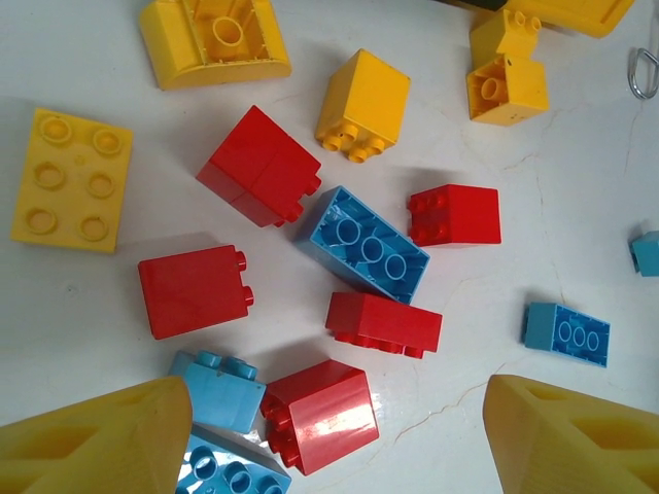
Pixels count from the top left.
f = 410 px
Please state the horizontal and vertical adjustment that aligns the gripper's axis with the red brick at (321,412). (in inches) 0.2 left / 2.5 down
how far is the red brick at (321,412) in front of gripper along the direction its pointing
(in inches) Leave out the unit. 2.1
